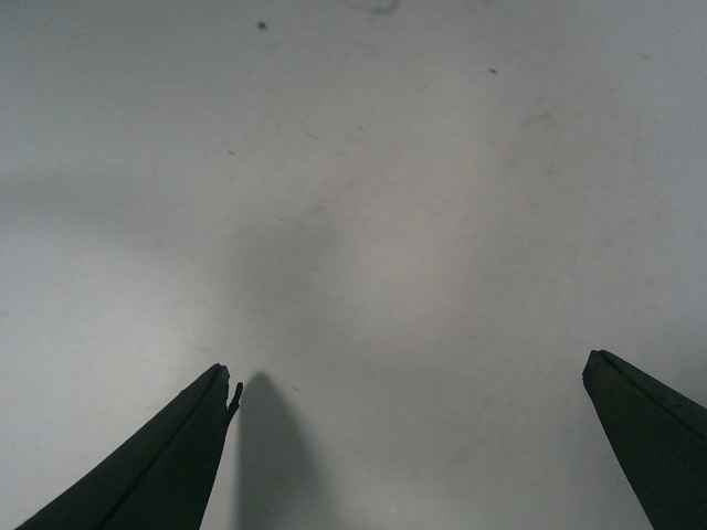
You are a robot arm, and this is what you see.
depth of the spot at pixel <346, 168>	11.7cm
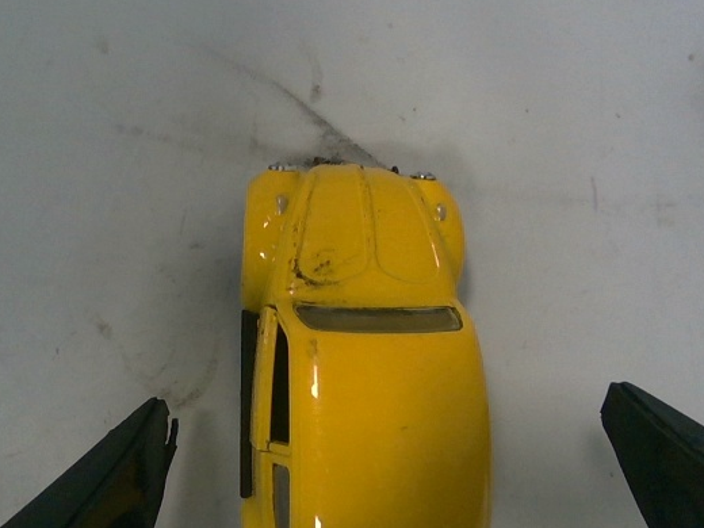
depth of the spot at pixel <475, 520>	8.5cm
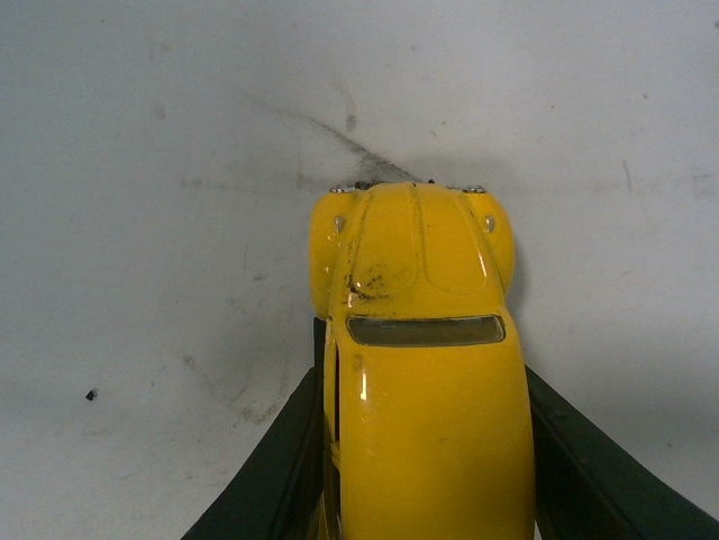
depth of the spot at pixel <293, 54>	13.3cm
